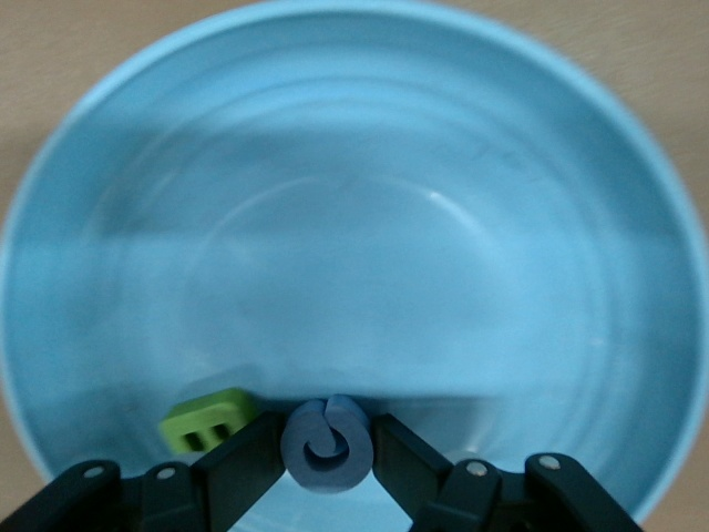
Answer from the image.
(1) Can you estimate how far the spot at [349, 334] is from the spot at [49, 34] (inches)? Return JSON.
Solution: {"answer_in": 4.8}
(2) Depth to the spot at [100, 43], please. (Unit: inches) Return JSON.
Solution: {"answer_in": 4.7}
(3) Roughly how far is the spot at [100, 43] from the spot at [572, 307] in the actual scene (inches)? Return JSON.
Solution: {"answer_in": 6.2}
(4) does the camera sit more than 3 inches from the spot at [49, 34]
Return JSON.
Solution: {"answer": true}
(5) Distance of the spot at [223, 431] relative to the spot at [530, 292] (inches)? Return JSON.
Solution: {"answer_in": 4.4}
